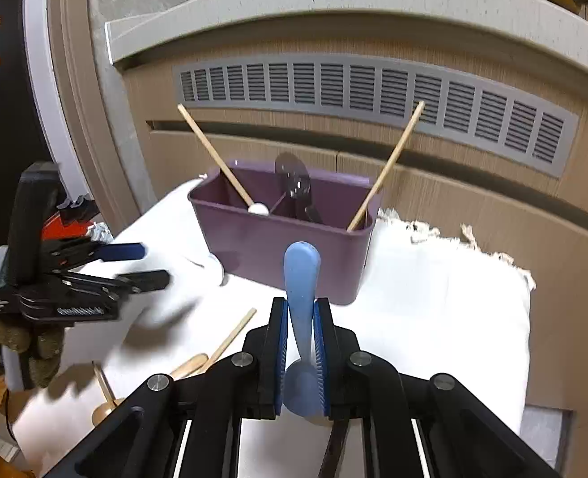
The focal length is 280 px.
Of the two, the surface at [367, 215] and the surface at [525, 265], which one is farther back?
The surface at [525, 265] lies farther out.

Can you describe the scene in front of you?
I'm looking at a table covered with a white cloth, with an open box holding several utensils and more utensils lying around it. My gripper is in the foreground with a utensil between its fingers, and another black robot gripper reaches in from the left. Behind the table is a wood-panelled surface with a long vent.

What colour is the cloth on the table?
The cloth is white.

Tell me the distance from the viewpoint to the surface at [292, 22]. Report lengths in centimetres.
Close to 25.5 cm.

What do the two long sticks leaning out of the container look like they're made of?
Light-coloured wood

i need the depth for the blue plastic spoon at pixel [301, 283]
Report lengths in centimetres.
11.9 cm from the camera.

